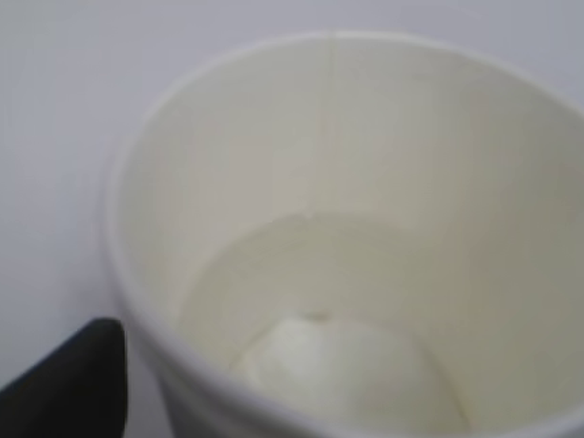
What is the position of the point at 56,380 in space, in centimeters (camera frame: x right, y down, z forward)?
(-3.3, 2.2, 9.6)

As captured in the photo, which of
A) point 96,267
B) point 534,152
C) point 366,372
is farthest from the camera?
point 96,267

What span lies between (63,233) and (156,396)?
0.188ft

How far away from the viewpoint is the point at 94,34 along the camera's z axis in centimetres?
26.0

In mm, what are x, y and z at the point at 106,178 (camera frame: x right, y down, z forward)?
(-55, -12, 200)

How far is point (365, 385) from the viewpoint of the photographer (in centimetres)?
14.9

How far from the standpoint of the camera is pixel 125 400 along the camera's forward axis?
0.123 meters

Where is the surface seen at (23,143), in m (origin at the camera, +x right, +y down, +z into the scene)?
(-0.082, -0.024, 0.208)

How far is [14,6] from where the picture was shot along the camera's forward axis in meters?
0.271

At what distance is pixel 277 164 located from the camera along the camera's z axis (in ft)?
0.405

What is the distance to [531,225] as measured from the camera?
0.365 feet

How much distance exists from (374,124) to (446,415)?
0.067 meters

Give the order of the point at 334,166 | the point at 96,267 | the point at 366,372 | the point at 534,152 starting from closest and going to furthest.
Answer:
the point at 534,152, the point at 334,166, the point at 366,372, the point at 96,267

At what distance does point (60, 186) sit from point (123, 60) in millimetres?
72

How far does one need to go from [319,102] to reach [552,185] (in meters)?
0.042

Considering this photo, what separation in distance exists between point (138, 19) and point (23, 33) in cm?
4.4

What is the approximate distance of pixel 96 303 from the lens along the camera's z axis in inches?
6.55

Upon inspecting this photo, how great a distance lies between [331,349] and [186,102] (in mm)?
75

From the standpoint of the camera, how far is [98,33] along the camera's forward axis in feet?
0.857

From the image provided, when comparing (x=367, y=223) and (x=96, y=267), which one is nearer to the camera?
(x=367, y=223)

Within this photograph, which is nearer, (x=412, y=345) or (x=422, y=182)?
(x=422, y=182)

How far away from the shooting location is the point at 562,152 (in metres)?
0.103

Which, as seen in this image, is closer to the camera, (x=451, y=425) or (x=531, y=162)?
(x=531, y=162)
